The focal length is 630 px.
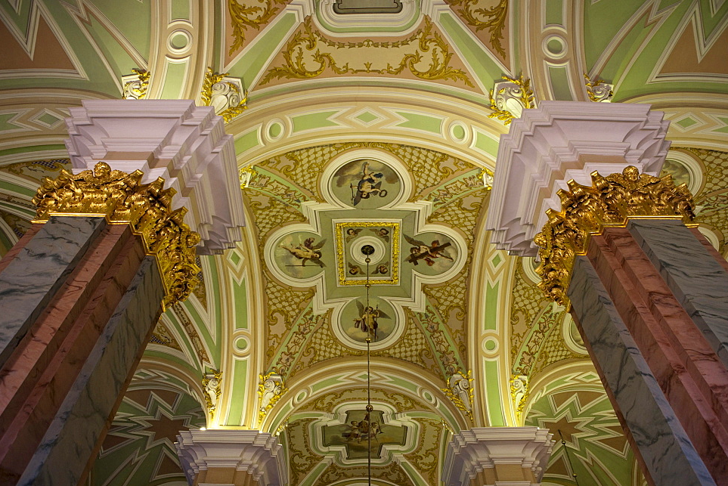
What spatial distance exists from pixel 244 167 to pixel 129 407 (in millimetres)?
7119

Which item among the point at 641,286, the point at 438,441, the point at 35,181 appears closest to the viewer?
the point at 641,286

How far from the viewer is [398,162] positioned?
8.47 m

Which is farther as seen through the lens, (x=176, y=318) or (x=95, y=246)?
(x=176, y=318)

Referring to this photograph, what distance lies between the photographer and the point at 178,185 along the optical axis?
5.18m

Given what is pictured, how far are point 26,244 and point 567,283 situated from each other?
3.98 metres

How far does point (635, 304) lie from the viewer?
13.4 ft

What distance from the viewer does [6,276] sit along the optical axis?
375 cm

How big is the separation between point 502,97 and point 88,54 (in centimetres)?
434

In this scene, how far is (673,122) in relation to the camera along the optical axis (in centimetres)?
707

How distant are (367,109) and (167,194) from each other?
3.21 metres

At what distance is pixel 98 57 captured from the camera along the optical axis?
6.56 meters

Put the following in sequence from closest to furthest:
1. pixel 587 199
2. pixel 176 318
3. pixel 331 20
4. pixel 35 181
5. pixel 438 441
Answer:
pixel 587 199
pixel 331 20
pixel 35 181
pixel 176 318
pixel 438 441

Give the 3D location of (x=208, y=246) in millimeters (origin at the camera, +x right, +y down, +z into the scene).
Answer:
(-1463, 28, 5935)

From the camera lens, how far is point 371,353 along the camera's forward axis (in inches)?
427

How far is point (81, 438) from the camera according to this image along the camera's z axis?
3.56m

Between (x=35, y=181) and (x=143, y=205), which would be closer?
(x=143, y=205)

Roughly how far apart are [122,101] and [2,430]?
3.06 metres

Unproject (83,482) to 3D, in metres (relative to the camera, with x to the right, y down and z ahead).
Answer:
(-1.57, 1.34, 3.54)

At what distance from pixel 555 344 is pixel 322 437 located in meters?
5.36

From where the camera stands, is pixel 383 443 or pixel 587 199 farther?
pixel 383 443

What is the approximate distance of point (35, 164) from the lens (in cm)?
796

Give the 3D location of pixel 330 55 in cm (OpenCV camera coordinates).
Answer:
(-37, -211, 710)
